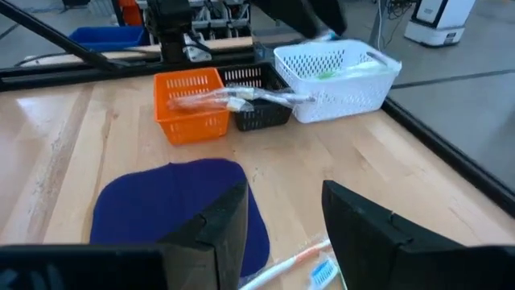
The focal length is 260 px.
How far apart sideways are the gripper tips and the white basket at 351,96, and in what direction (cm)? 14.5 to the right
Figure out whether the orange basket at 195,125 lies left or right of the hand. left
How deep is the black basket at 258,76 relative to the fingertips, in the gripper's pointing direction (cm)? 44.6
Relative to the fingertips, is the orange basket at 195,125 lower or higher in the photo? higher
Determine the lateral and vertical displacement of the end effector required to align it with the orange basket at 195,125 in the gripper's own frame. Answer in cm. 10.5 to the left, 5.1 down
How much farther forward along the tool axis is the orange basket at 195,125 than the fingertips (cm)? 27.8
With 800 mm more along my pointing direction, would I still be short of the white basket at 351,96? no
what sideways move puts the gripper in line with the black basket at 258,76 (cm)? 1.1 to the left
